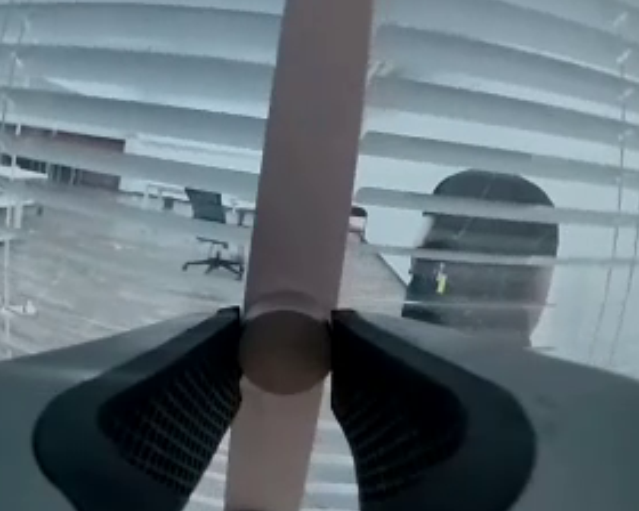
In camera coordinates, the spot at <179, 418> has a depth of 9 cm.
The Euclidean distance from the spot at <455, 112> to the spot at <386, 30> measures 4 cm.
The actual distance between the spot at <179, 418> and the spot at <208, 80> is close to 12 cm.
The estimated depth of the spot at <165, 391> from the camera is 8 cm.
